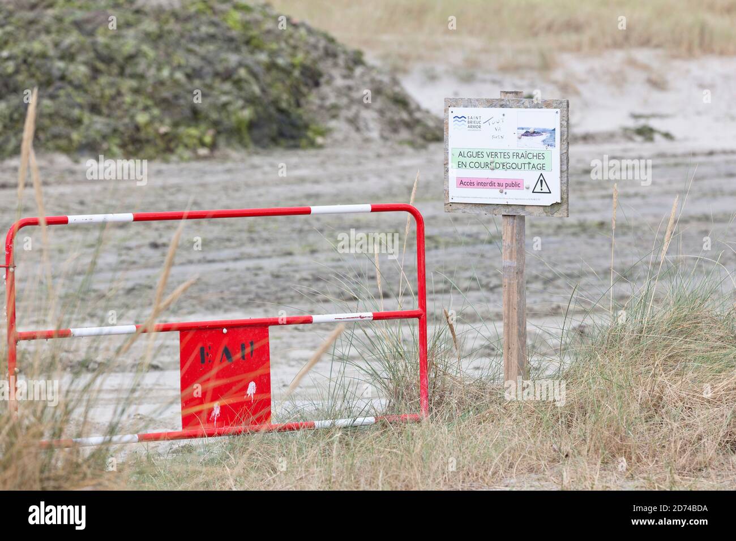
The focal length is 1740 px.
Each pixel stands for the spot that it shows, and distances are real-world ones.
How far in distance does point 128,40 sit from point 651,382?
93.6 feet

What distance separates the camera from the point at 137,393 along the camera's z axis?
1267cm

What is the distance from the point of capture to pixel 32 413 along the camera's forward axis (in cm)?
652

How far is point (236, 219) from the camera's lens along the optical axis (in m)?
24.7

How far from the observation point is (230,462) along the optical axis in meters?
8.28

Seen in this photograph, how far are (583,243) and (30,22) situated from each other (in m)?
17.0

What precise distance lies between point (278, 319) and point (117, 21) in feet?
95.3

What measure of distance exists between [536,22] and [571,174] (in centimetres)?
1853

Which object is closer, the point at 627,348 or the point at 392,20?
the point at 627,348

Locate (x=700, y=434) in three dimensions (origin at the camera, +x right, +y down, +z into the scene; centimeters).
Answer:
(161, 80, 842)

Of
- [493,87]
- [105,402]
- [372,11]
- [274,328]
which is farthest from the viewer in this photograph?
[372,11]

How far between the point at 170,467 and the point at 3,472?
2.04m

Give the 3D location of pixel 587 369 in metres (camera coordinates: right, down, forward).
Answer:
(1.17, 0.53, 9.26)

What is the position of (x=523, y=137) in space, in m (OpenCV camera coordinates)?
(0.83, -0.71, 9.23)

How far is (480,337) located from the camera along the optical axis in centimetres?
1502

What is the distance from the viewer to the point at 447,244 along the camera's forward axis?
2144 cm

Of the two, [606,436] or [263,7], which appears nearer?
[606,436]

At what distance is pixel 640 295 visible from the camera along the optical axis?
10.0 meters

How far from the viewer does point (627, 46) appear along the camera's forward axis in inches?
1829

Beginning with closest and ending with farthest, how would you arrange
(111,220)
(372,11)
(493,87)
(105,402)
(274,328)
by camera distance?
(111,220), (105,402), (274,328), (493,87), (372,11)

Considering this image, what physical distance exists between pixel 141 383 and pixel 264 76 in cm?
2538

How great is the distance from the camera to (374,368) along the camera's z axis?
10.0m

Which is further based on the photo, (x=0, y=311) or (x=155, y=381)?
(x=155, y=381)
